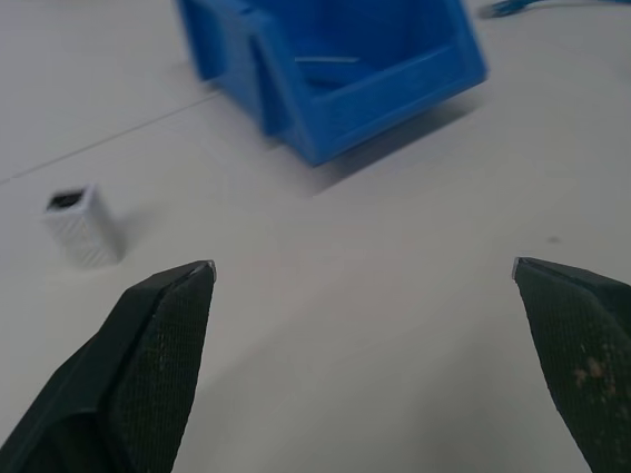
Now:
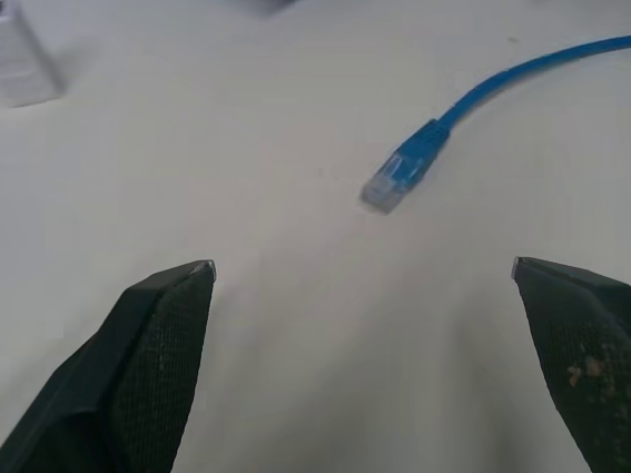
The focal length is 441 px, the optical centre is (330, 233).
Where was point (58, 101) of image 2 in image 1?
[117, 265]
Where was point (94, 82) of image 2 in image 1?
[151, 248]
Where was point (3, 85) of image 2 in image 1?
[73, 253]
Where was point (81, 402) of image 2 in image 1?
on the gripper
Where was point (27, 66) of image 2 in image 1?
[94, 240]
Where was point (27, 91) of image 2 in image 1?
[92, 258]
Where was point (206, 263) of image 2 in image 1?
on the gripper
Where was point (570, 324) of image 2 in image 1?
on the gripper
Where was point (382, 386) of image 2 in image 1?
out of view
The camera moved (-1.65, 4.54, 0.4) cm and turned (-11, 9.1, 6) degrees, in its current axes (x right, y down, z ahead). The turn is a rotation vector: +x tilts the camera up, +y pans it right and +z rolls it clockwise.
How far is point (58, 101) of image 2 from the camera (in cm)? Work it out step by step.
In image 1: (117, 265)
Lens distortion: small
Without the rotation = (117, 265) rotated by (11, -9.1, -6) degrees = (23, 207)
Parallax in y = 207 - 101 = 106 px
Pixels from centre = 207 - 233 = -26 px
Depth = (focal length · move down - pixels from centre · move ahead) / parallax = (441 · 4.54 - (-26) · 0.4) / 106 = (2002.14 - (-10.4)) / 106 = 2012.54 / 106 = 19.0 cm
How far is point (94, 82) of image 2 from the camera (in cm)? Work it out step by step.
In image 1: (151, 248)
Lens distortion: small
Without the rotation = (151, 248) rotated by (11, -9.1, -6) degrees = (59, 185)
Parallax in y = 185 - 82 = 103 px
Pixels from centre = 185 - 233 = -48 px
Depth = (focal length · move down - pixels from centre · move ahead) / parallax = (441 · 4.54 - (-48) · 0.4) / 103 = (2002.14 - (-19.2)) / 103 = 2021.34 / 103 = 19.6 cm
